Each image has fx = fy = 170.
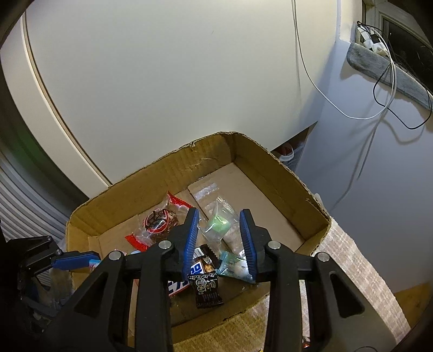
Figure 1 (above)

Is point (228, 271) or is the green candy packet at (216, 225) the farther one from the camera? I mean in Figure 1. the green candy packet at (216, 225)
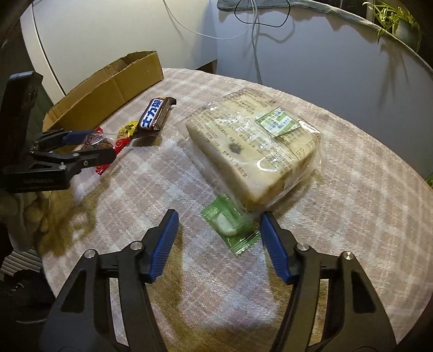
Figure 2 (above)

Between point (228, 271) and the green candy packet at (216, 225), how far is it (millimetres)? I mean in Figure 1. 59 mm
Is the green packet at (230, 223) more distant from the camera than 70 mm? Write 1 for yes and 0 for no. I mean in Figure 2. 1
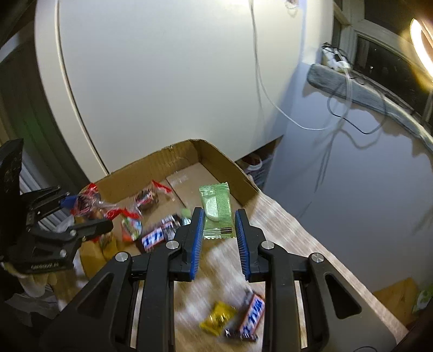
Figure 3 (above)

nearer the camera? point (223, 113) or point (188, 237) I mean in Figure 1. point (188, 237)
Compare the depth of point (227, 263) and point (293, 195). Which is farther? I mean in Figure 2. point (293, 195)
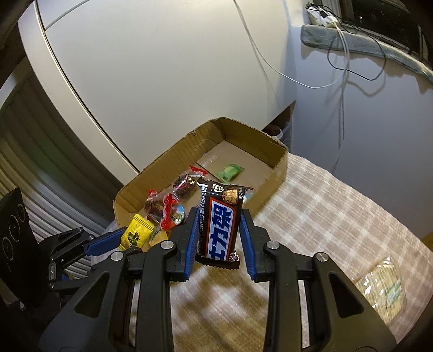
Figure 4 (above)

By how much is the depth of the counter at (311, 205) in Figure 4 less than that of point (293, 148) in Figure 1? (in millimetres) 387 mm
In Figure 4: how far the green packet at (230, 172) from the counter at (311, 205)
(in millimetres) 140 mm
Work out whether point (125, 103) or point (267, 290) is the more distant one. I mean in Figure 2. point (125, 103)
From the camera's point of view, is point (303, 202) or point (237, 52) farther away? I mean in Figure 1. point (237, 52)
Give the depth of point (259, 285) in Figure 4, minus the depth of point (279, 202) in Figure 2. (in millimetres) 42 mm
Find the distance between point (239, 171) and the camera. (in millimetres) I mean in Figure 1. 237 mm
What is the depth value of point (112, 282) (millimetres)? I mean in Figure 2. 97 mm
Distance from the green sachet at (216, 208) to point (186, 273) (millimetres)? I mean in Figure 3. 67 mm
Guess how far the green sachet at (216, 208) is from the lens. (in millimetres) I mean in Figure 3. 127 mm
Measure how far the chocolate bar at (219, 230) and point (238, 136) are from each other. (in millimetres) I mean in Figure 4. 227 mm
